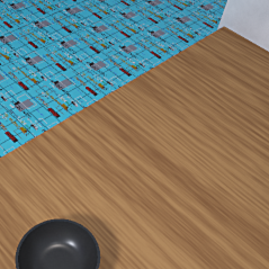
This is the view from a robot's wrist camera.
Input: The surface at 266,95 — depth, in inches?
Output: About 25.8 in
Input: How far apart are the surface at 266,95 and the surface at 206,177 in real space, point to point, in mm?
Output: About 217 mm
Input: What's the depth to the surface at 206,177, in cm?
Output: About 52.0 cm
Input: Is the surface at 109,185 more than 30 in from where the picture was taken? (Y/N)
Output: N
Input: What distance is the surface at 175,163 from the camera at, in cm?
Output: About 52.8 cm
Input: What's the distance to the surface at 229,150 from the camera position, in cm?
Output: About 56.0 cm
